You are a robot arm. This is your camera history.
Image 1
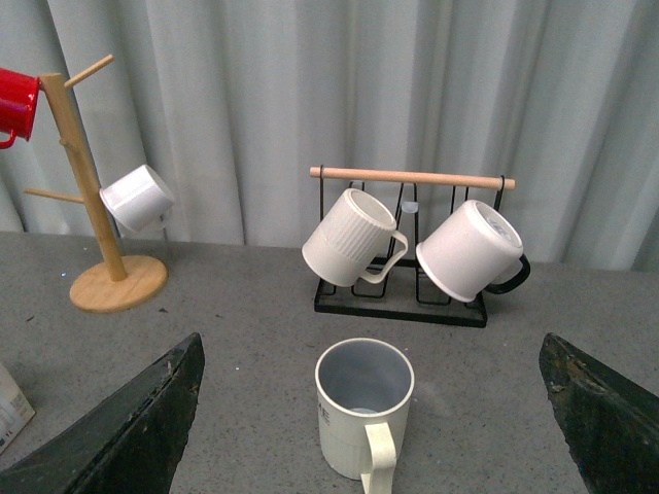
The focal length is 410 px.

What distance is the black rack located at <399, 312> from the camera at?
52.8 centimeters.
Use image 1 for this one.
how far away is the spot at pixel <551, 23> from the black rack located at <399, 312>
42.1 centimeters.
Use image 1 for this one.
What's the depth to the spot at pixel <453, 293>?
46.7 centimeters.
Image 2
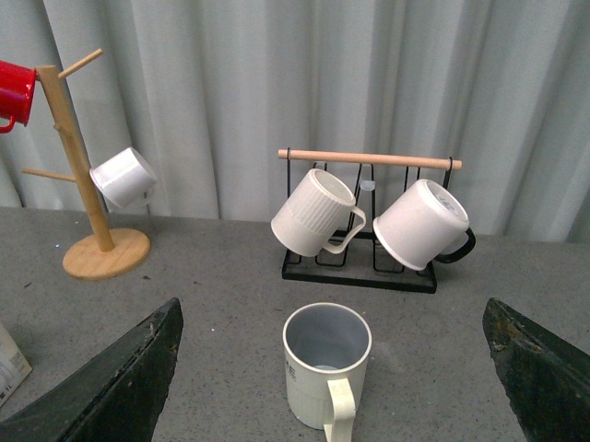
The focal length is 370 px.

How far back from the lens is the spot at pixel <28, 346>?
43.8 centimeters.
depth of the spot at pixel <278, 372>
41.0 centimeters.
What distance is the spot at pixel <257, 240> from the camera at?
63.4 centimeters.
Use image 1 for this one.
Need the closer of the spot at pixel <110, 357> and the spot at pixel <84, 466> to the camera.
The spot at pixel <84, 466>.
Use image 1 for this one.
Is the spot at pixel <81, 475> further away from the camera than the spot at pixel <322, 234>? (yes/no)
No.
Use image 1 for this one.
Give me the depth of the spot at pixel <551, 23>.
52.2 centimeters.
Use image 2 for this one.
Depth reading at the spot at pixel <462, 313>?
48.6 centimeters.
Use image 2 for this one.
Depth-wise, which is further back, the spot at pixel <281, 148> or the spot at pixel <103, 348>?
The spot at pixel <281, 148>.
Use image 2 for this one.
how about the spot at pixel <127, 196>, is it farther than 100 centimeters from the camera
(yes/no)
No.
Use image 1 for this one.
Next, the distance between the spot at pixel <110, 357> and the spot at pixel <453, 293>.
40.4 centimeters.
